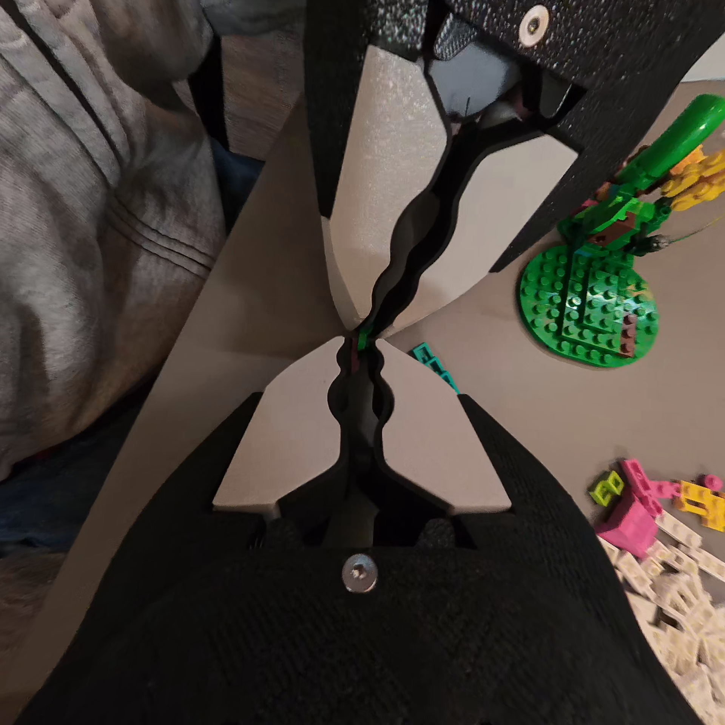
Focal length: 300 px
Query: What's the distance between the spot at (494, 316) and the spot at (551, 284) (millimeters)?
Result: 38 mm or so.
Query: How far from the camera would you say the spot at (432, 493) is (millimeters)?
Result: 66 mm.
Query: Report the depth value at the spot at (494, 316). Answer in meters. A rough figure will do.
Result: 0.16 m.
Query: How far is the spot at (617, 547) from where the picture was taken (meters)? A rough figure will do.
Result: 0.14 m.
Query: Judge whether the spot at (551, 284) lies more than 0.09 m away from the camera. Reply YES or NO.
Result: YES
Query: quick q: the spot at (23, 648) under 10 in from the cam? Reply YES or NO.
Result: YES
